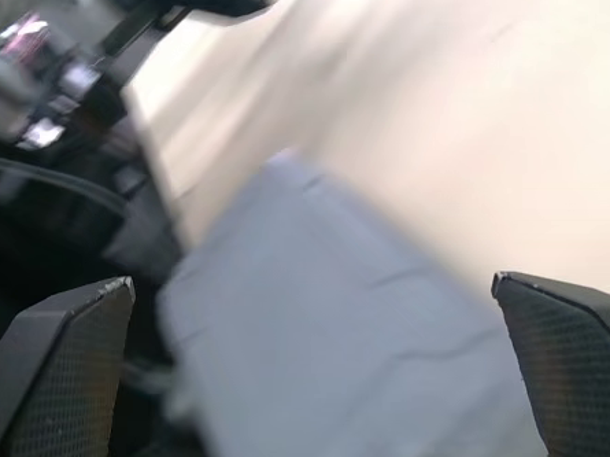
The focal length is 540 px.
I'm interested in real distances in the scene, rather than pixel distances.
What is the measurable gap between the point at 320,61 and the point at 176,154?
16.8 centimetres

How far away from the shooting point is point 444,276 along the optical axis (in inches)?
7.91

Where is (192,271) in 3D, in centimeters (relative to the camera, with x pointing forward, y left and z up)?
(32.7, 7.0, -2.6)

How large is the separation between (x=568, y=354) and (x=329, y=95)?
0.951 feet

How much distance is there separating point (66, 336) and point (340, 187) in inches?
8.23

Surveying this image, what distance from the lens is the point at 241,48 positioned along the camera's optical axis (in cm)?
48.3

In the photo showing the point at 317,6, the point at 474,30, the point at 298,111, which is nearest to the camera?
the point at 474,30

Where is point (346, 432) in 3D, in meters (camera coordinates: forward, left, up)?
(0.200, -0.015, -0.076)

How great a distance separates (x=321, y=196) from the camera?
0.27 metres

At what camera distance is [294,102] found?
37.7cm

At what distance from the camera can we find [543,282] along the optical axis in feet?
0.30

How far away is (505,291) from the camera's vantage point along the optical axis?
9.9cm

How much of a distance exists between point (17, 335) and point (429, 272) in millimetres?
164

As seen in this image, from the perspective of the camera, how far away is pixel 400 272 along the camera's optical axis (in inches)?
8.57

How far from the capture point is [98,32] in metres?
0.33

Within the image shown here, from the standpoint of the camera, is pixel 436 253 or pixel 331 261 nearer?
pixel 436 253

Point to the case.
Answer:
(342, 365)

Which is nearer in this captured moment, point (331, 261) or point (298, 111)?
point (331, 261)
